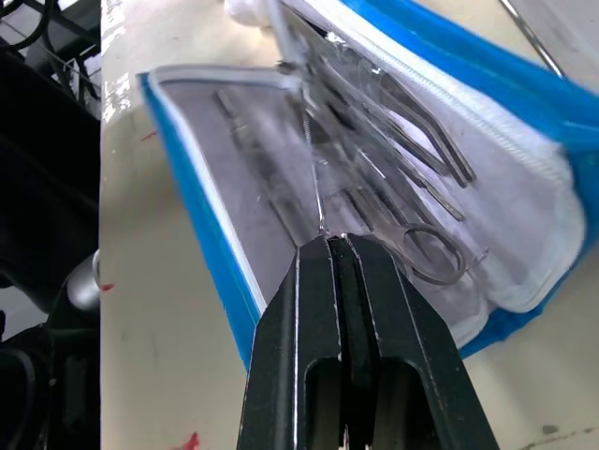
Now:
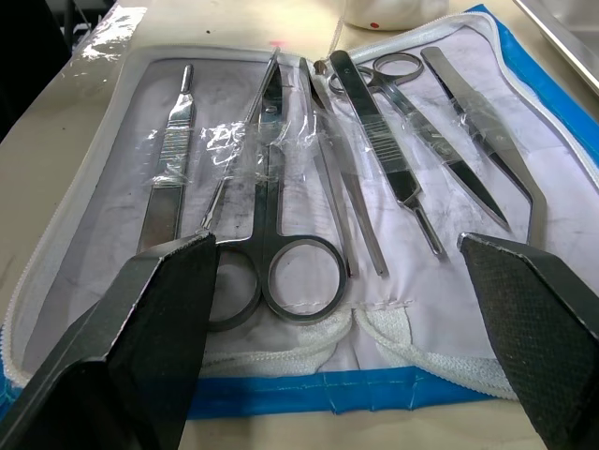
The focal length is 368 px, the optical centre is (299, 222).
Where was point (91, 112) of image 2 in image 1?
[145, 216]
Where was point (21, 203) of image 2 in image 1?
[141, 306]
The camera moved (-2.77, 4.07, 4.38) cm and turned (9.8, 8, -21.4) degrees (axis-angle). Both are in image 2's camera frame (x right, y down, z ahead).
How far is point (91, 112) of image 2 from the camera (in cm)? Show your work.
Match in image 1: (145, 216)
Lens distortion: small
Without the rotation = (145, 216) rotated by (-9.8, -8, 21.4) degrees = (84, 210)
Parallax in y = 210 - 112 = 98 px
Pixels from centre = 210 - 222 = -12 px
Depth = (focal length * move down - pixels from centre * move ahead) / parallax = (368 * 4.07 - (-12) * 4.38) / 98 = (1497.76 - (-52.56)) / 98 = 1550.32 / 98 = 15.8 cm
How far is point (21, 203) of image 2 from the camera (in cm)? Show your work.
Match in image 1: (141, 306)
Lens distortion: small
Without the rotation = (141, 306) rotated by (-9.8, -8, 21.4) degrees = (33, 300)
Parallax in y = 300 - 203 = 97 px
Pixels from centre = 300 - 222 = 78 px
Depth = (focal length * move down - pixels from centre * move ahead) / parallax = (368 * 4.07 - 78 * 4.38) / 97 = (1497.76 - 341.64) / 97 = 1156.12 / 97 = 11.9 cm
